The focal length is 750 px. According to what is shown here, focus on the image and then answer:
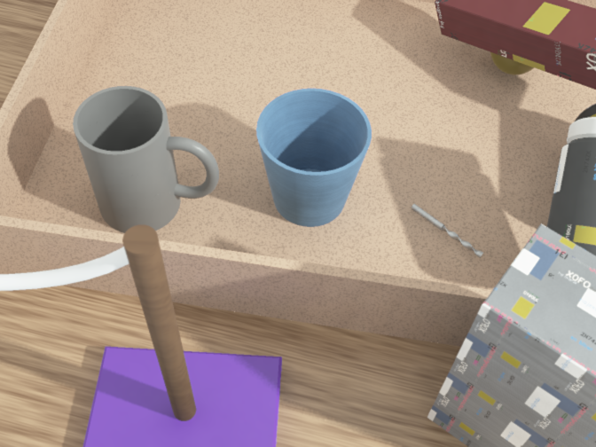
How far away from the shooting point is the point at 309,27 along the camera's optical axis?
0.757 metres

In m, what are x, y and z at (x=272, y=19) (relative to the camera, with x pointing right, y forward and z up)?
(-0.026, 0.762, 0.207)

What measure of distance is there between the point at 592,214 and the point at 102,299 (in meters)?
0.365

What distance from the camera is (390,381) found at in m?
0.547

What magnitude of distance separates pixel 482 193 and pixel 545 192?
0.057 meters

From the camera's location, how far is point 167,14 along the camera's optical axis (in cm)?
76.1

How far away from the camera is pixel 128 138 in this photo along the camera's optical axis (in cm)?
60.8

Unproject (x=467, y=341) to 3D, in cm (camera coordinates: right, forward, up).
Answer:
(9.8, 42.8, -6.8)

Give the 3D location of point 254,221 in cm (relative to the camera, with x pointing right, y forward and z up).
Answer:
(-3.6, 62.1, 0.2)

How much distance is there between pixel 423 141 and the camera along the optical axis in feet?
2.218

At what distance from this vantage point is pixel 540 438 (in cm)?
44.8

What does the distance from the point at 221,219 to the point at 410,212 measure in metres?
0.159

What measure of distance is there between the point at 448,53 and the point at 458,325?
32.0 cm

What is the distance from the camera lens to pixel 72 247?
1.752 feet

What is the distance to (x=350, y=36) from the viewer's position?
752 millimetres

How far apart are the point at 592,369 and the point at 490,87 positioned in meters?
0.403

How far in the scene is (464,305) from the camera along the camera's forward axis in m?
0.514
